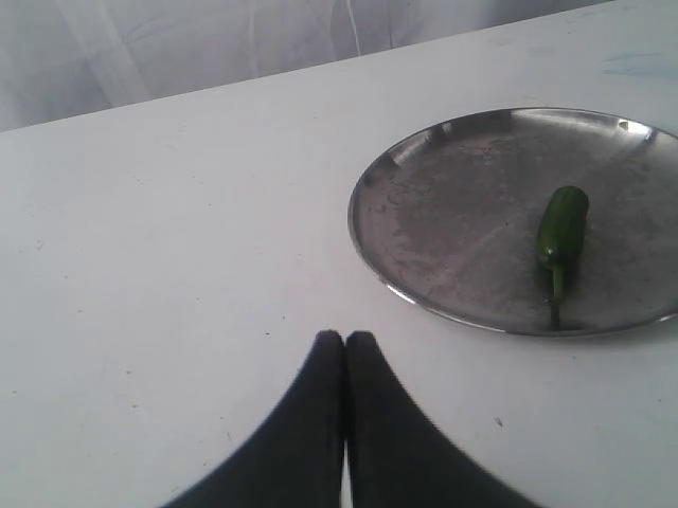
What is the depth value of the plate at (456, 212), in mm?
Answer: 388 millimetres
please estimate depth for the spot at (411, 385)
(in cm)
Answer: 28 centimetres
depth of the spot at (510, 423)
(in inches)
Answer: 10 inches
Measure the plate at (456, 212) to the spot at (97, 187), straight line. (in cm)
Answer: 35 centimetres
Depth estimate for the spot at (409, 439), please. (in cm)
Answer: 7 centimetres
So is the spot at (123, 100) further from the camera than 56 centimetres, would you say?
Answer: yes
